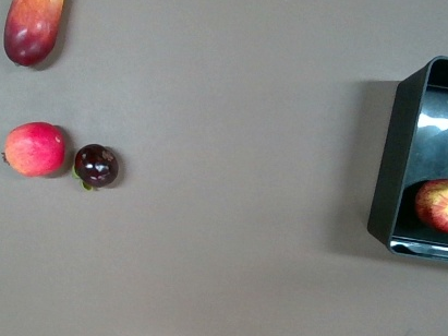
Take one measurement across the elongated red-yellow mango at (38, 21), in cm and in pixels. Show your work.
Physical size ≈ 6.4 cm
Edge pixels: (8, 15), (59, 25)
Apparent size = √((59 - 8)² + (25 - 15)²) = 52 px
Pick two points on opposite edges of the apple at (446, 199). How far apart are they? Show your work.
Physical size ≈ 7.2 cm
Edge pixels: (446, 179), (446, 232)
Apparent size = 232 - 179 = 53 px
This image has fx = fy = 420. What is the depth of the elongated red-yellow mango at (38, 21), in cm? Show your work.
Depth = focal length · physical size / apparent size = 420 · 6.4 / 52 = 51.7 cm
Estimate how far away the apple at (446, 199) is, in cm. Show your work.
Depth = focal length · physical size / apparent size = 420 · 7.2 / 53 = 57.1 cm
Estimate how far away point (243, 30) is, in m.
0.587
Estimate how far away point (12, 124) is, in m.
0.619
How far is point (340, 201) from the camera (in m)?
0.620
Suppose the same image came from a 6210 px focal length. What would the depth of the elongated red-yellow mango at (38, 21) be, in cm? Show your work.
Depth = focal length · physical size / apparent size = 6210 · 6.4 / 52 = 764.3 cm
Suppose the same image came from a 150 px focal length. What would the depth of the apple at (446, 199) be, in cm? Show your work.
Depth = focal length · physical size / apparent size = 150 · 7.2 / 53 = 20.4 cm
